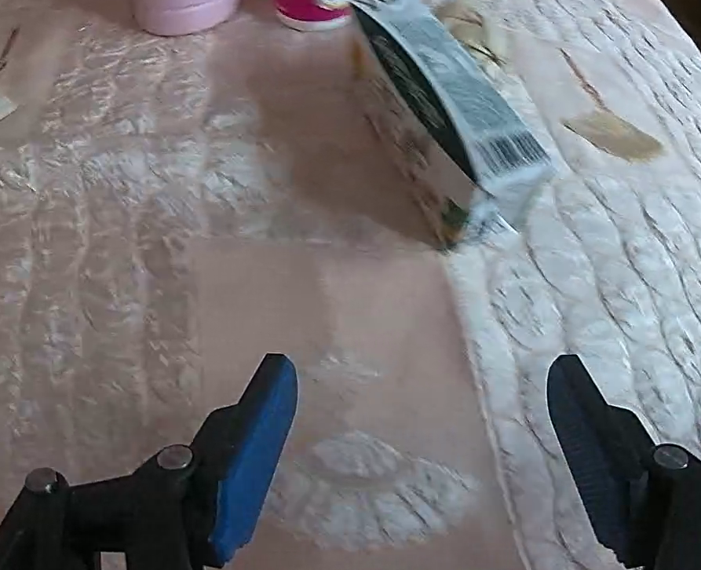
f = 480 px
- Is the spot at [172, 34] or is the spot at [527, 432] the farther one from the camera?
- the spot at [172, 34]
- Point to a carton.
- [451, 110]
